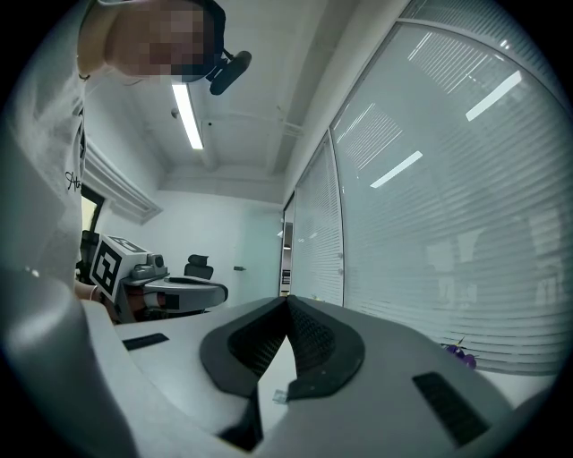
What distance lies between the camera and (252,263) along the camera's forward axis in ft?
7.962

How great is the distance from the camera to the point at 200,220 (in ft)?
7.825

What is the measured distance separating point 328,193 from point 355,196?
0.356 metres

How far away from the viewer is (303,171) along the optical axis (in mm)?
1686

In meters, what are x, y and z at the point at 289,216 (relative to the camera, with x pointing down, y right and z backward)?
(-0.302, 0.039, -2.762)

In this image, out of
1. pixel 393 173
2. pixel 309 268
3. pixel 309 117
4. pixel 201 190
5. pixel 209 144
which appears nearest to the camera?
pixel 393 173

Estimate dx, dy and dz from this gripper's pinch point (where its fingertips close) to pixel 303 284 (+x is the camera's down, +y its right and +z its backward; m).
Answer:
(0.485, 0.168, -1.178)

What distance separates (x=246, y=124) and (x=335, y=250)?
98.24 inches

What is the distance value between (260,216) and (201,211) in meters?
1.212

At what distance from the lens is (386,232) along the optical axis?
0.505 meters

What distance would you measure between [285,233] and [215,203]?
1.566 m

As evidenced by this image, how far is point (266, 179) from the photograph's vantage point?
118.40 inches

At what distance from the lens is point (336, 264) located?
32.44 inches

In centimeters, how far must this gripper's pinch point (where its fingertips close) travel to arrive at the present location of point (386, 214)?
60.6

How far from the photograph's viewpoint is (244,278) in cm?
232.4

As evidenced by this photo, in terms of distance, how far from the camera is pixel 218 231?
2.429 meters

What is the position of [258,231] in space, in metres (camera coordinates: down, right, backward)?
(0.010, -0.576, -2.613)

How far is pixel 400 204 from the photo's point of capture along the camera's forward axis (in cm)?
43.9

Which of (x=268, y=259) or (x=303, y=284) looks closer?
(x=303, y=284)

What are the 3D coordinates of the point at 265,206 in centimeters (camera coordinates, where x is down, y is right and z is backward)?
(-51.7, -46.7, -279.5)

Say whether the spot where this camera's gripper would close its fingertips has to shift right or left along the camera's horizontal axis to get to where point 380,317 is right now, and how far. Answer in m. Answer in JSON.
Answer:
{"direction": "right", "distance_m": 0.400}

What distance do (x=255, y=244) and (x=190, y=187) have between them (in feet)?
6.354

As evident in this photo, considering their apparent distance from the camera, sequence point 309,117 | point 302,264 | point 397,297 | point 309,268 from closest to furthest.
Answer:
point 397,297 → point 309,268 → point 302,264 → point 309,117

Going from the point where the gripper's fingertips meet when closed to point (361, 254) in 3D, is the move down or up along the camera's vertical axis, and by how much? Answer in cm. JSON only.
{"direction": "down", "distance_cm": 6.9}

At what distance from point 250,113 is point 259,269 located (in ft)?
8.944
